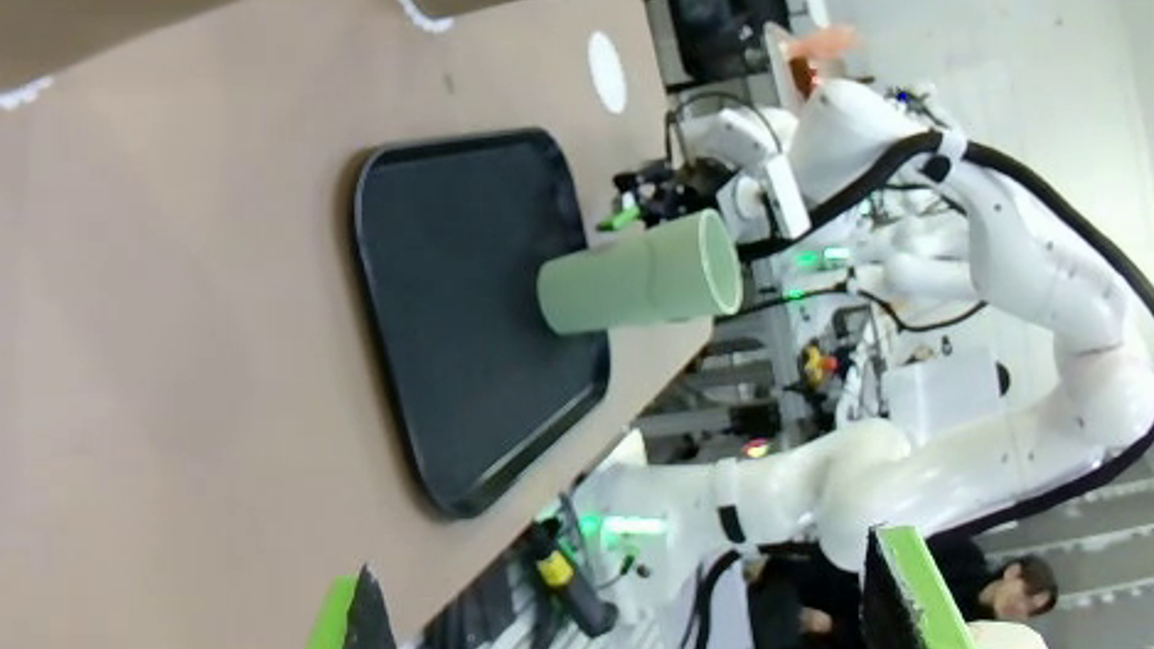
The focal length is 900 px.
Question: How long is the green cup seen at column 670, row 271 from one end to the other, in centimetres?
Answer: roughly 17.6 cm

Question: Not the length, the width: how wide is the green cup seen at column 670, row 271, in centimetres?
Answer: roughly 7.5 cm

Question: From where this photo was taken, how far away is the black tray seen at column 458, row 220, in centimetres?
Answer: roughly 67.4 cm

